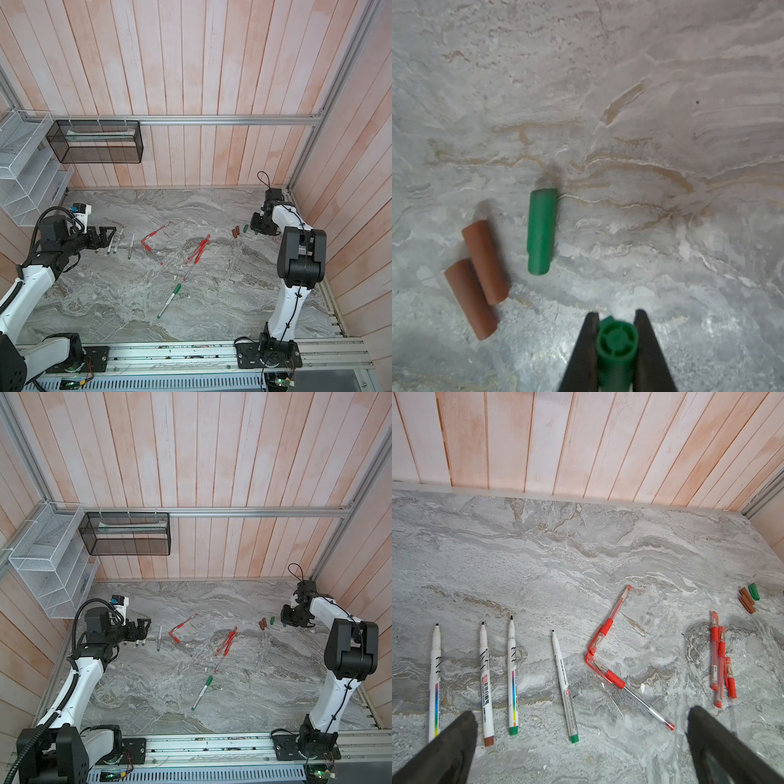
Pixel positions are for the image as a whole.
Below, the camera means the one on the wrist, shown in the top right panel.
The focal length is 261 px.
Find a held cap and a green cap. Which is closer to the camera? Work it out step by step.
Held cap: at (616, 341), depth ≈ 7.3 cm
Green cap: at (542, 230), depth ≈ 12.8 cm
Depths: 7.3 < 12.8
Answer: held cap
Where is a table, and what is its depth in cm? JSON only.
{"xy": [743, 109], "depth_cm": 11.3}
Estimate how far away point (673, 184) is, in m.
0.12
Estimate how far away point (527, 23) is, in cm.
12.5
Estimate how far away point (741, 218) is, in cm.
11.9
